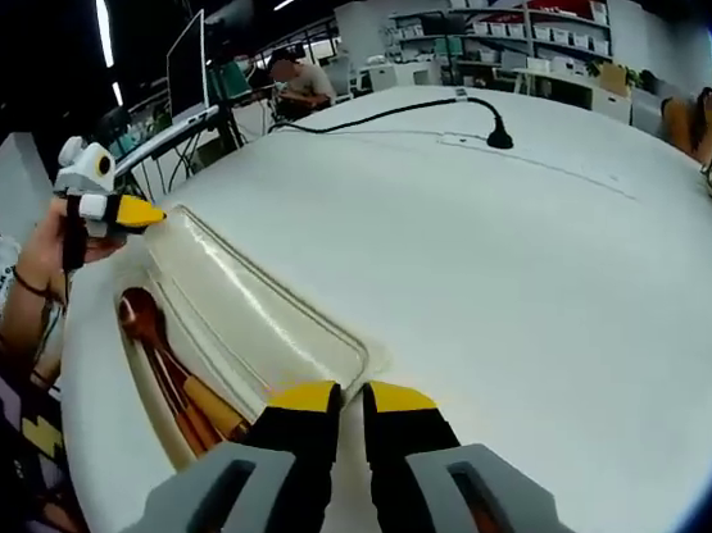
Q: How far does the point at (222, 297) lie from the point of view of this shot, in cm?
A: 18.5
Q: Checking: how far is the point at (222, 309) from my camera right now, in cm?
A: 17.7
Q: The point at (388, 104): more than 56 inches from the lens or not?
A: No
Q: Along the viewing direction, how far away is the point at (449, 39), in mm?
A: 2380
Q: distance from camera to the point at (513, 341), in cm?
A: 12.2
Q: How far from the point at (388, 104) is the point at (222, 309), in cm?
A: 64.5
